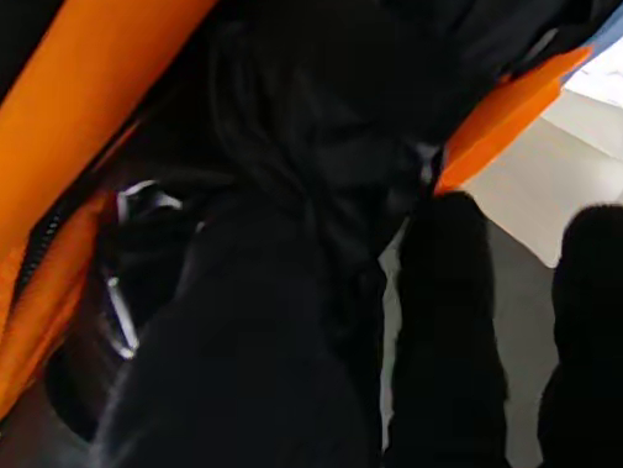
Q1. Checking: how far is the spot at column 362, row 93 from my camera right now?
(A) 87 millimetres
(B) 56 millimetres
(C) 210 millimetres
(D) 135 millimetres
A1. A

Q2. How far is the spot at column 545, row 184 to the spot at column 412, row 24?
(A) 1298 millimetres
(B) 736 millimetres
A2. B

Q3. Need the farther of the spot at column 412, row 24 and the spot at column 544, row 331 from the camera.
(A) the spot at column 412, row 24
(B) the spot at column 544, row 331
A3. B

Q4. Let me know the depth of the spot at column 524, row 346.
(A) 1886 millimetres
(B) 1136 millimetres
(C) 684 millimetres
A4. C

Q5. Estimate depth: the spot at column 538, row 220.
(A) 1056 millimetres
(B) 530 millimetres
(C) 1491 millimetres
(D) 748 millimetres
A5. D

Q6. Is the spot at column 545, row 184 more remote from the camera than the spot at column 343, row 30?
(A) No
(B) Yes
A6. B

Q7. Please compute the straight-line distance between the spot at column 343, row 30 and the spot at column 544, row 331.
(A) 650 millimetres
(B) 1339 millimetres
(C) 2757 millimetres
A7. A

Q8. Find the distance between the spot at column 362, row 93 and the spot at column 538, row 220.
(A) 710 millimetres
(B) 4900 millimetres
(C) 2573 millimetres
(D) 1351 millimetres
A8. A

